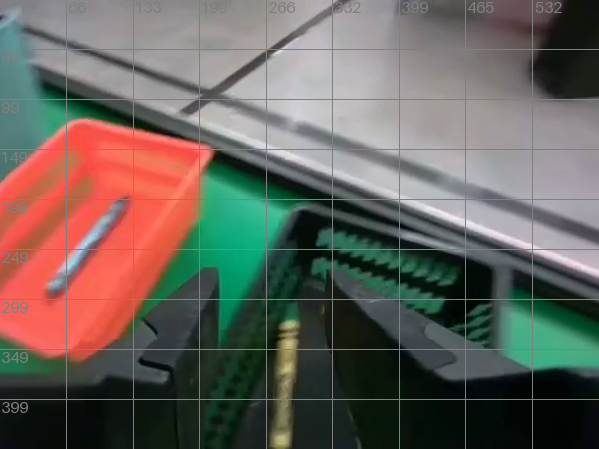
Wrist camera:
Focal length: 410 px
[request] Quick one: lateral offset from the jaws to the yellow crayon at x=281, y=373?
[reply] 0.010 meters right
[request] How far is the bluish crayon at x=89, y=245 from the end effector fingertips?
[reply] 0.207 meters
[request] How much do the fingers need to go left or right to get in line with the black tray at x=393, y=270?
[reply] 0.075 meters right
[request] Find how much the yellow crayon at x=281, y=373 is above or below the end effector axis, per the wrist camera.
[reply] 0.096 meters down
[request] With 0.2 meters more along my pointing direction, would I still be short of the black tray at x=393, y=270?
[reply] No
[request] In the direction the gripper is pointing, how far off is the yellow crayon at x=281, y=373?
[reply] 0.077 meters
